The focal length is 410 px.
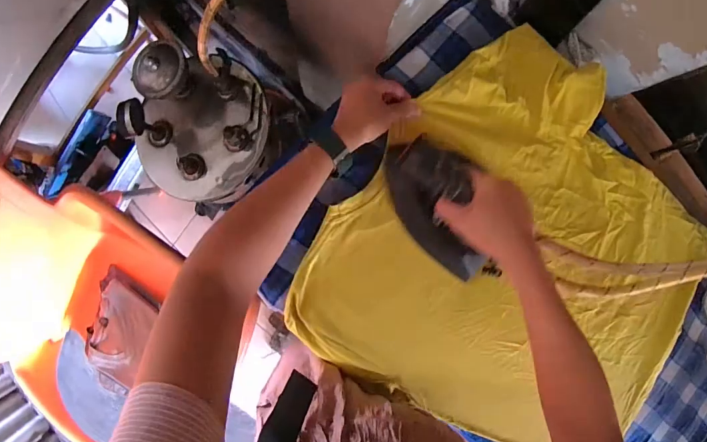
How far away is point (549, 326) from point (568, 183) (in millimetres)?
281

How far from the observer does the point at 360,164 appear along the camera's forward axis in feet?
1.709

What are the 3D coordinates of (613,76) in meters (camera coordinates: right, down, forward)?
(0.391, -0.222, 0.510)

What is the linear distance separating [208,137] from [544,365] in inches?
26.48

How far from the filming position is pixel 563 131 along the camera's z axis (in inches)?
20.59

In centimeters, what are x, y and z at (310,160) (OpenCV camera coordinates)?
(-4.3, -5.9, 40.3)

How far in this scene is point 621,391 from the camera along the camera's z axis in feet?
1.784

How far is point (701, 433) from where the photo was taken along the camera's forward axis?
1.835 ft

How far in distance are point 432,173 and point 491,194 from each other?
6.5 cm

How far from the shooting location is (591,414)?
296mm

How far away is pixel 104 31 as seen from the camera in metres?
1.204

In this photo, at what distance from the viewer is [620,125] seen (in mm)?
580

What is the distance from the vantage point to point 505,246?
0.382 metres

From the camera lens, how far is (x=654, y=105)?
0.557 m

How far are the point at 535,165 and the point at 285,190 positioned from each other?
348 mm

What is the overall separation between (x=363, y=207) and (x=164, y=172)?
1.414 ft

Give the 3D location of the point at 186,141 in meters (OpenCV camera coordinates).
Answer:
(-0.327, -0.144, 0.737)
